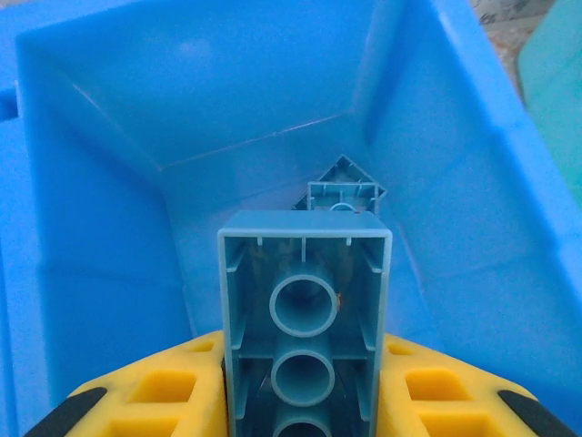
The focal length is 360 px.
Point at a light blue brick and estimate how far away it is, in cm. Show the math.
Position in the image: (305, 319)
Endpoints: (225, 323), (383, 323)
Size in the image = 383 − 225 = 158 px
Actual size ≈ 3.0 cm
Distance from the camera = focal length × actual size / size in the image = 360 × 3.0 / 158 = 6.8 cm
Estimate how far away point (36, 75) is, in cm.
11.8
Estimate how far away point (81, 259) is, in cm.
11.5
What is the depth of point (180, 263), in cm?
20.2
